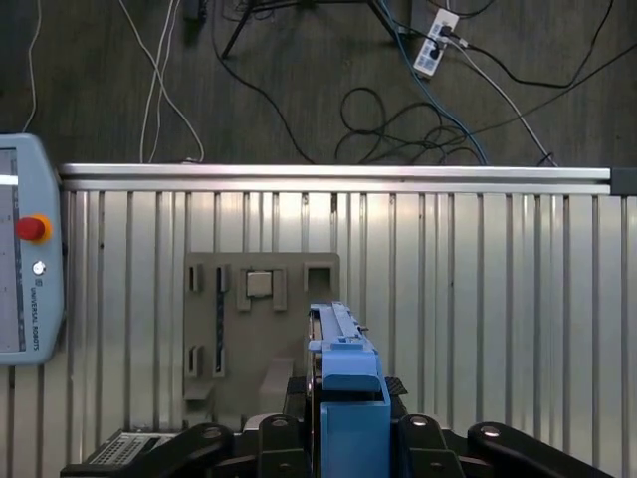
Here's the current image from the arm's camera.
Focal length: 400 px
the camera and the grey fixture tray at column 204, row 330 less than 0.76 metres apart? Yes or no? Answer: yes
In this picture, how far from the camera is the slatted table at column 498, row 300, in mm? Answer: 537 millimetres
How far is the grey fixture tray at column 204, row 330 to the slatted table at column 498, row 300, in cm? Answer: 39.9 centimetres
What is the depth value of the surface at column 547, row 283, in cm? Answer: 53.7 centimetres
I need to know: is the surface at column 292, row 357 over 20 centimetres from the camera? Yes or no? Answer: yes
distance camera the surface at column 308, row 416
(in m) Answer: 0.127 metres
